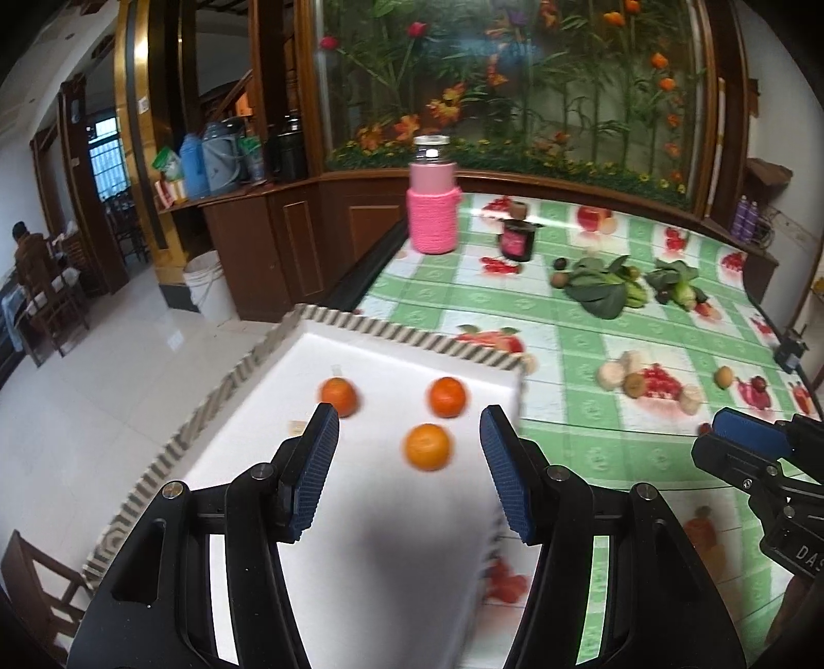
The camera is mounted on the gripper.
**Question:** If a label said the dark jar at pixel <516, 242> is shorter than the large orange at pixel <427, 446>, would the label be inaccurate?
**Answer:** yes

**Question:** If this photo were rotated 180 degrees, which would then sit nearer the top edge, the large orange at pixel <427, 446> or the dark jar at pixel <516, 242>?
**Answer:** the large orange

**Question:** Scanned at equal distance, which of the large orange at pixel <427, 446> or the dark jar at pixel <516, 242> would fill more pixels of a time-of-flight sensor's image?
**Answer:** the dark jar

